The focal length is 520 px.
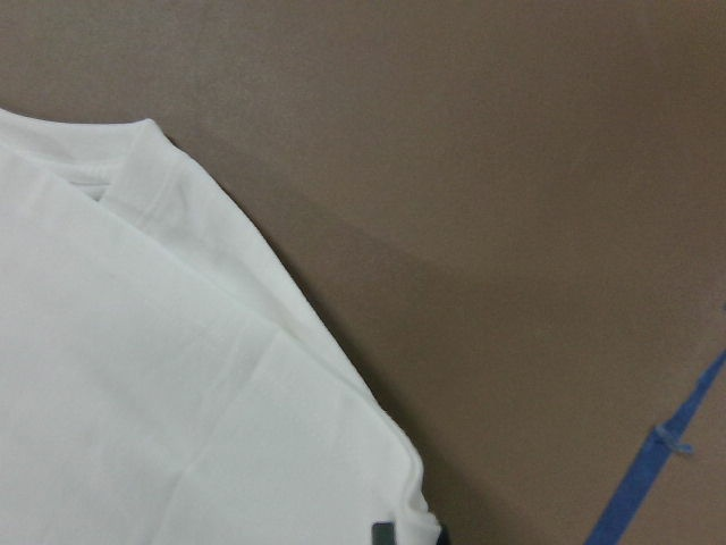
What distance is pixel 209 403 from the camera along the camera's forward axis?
213 mm

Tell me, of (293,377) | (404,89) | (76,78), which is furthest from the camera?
(76,78)

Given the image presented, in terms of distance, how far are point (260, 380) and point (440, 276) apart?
0.273 feet

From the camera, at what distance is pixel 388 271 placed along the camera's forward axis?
0.707ft

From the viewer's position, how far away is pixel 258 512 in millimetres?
200

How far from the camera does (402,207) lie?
217 millimetres

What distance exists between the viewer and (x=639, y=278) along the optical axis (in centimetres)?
20.3

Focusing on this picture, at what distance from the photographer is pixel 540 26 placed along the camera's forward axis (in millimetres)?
217

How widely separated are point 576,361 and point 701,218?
0.073m

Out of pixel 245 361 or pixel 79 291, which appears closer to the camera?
pixel 245 361

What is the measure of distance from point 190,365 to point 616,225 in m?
0.181

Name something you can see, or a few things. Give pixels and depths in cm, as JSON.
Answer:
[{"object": "shirt", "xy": [136, 375], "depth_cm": 22.2}]

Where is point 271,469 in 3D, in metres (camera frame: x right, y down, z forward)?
(-0.035, 0.076, 0.200)

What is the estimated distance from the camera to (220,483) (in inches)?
8.14

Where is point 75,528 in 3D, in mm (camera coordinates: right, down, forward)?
(-123, 109, 221)

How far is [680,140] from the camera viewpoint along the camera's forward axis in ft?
0.674

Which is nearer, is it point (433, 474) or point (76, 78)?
point (433, 474)

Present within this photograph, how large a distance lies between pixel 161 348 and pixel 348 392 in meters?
0.087
